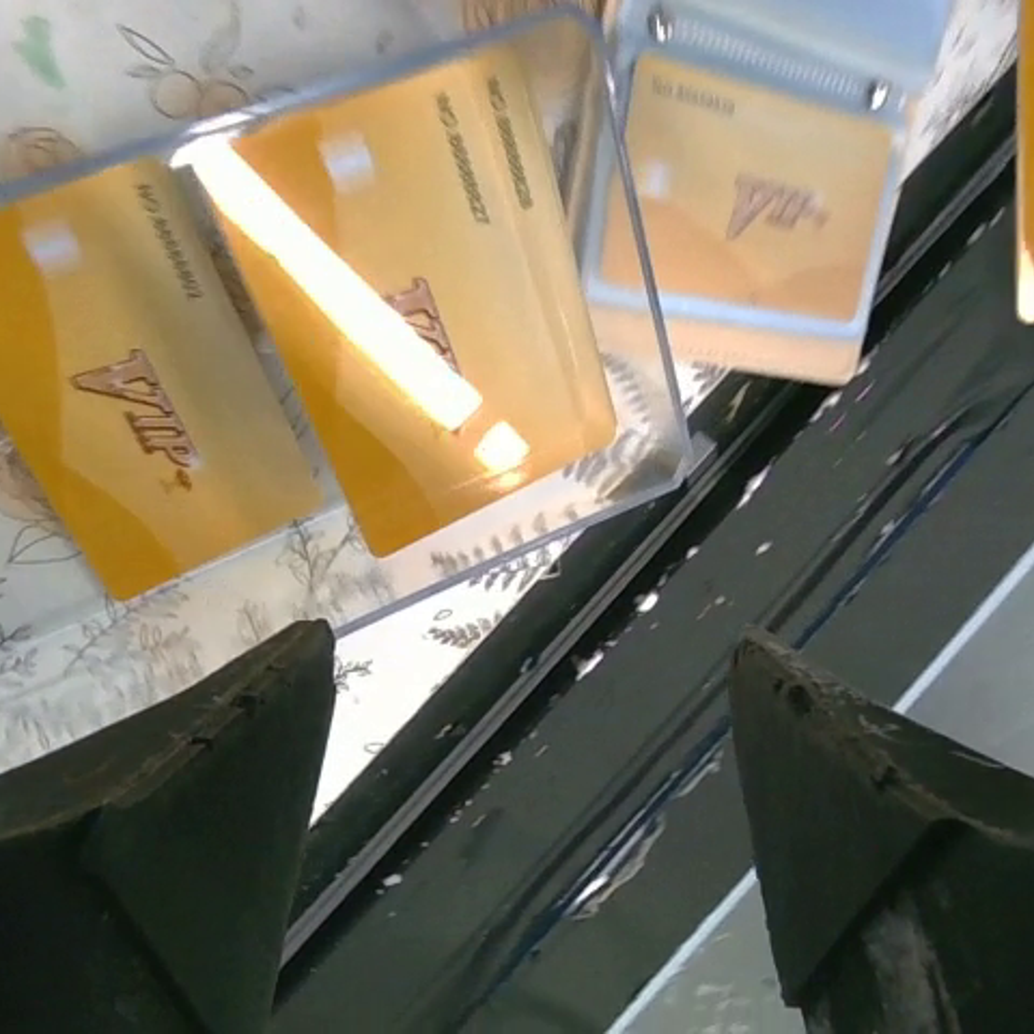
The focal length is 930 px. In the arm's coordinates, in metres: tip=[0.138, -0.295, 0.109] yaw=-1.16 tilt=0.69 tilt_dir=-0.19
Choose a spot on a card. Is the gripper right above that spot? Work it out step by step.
Card: at (67, 289)
Where the gripper would land: (412, 536)
Gap right in the picture ~ -0.062 m
Gap up in the picture ~ 0.051 m
Picture right, in the arm's axes = (cos(yaw), sin(yaw)) = (cos(-1.16), sin(-1.16)) = (0.399, -0.917)
Picture up, in the arm's axes = (-sin(yaw), cos(yaw)) = (0.917, 0.399)
Move = gap right * picture right + gap up * picture up = -0.062 * (0.399, -0.917) + 0.051 * (0.917, 0.399) = (0.022, 0.077) m
Goal = tip + move = (0.138, -0.295) + (0.022, 0.077) = (0.160, -0.218) m
Length of the move = sqrt(0.022**2 + 0.077**2) = 0.080 m
Lined up (within 0.02 m)? 0.080 >= 0.02, so no
